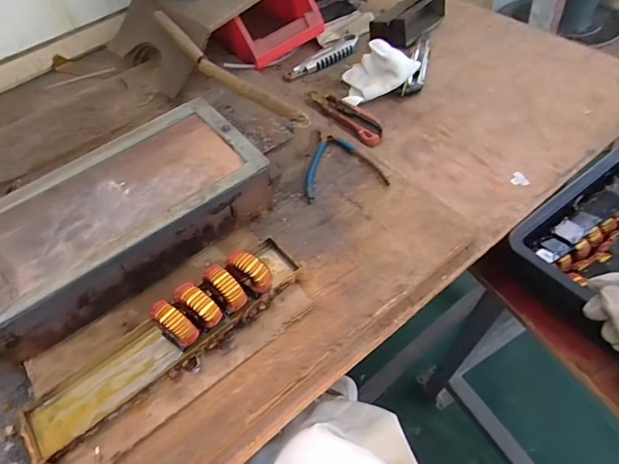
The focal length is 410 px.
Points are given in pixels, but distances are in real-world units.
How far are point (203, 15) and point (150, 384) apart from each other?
23.26 inches

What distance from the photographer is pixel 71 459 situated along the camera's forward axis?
14.03 inches

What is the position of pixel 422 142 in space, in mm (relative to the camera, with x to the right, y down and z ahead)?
(167, -134, 615)

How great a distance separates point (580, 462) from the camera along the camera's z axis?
973 millimetres

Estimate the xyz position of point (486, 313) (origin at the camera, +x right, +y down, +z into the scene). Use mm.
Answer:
(350, 163, 830)

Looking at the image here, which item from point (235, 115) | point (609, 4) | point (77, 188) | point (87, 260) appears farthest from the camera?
point (609, 4)

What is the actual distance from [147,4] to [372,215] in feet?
1.86

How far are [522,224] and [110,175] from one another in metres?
0.50

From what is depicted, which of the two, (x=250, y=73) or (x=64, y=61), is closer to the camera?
(x=250, y=73)

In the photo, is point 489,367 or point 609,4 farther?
point 609,4

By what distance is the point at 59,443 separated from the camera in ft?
1.19

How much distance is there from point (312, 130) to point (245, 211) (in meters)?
0.19

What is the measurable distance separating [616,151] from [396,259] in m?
0.39

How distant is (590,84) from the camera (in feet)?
2.18

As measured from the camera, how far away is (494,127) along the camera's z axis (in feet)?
2.06

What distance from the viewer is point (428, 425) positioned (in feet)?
3.66

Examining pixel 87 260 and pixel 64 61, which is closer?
pixel 87 260

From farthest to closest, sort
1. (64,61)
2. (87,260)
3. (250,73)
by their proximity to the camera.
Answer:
(64,61) > (250,73) > (87,260)

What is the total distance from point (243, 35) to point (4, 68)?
0.47 metres

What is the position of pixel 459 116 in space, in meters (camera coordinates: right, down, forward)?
(0.231, -0.178, 0.643)

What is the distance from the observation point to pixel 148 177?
454 millimetres

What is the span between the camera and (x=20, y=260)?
394 mm

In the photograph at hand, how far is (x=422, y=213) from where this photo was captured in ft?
1.63
